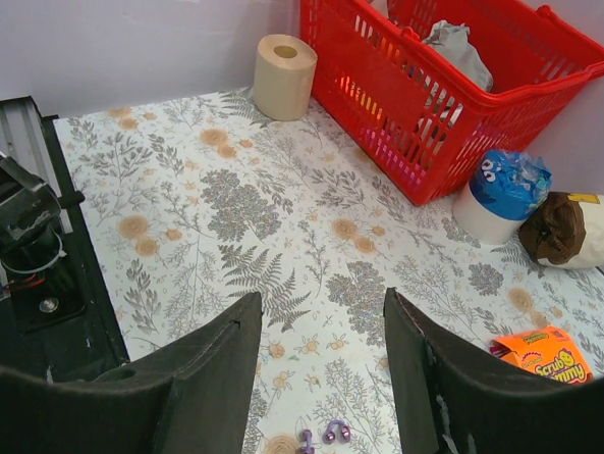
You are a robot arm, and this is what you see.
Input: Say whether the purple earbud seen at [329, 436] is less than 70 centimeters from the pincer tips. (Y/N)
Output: Y.
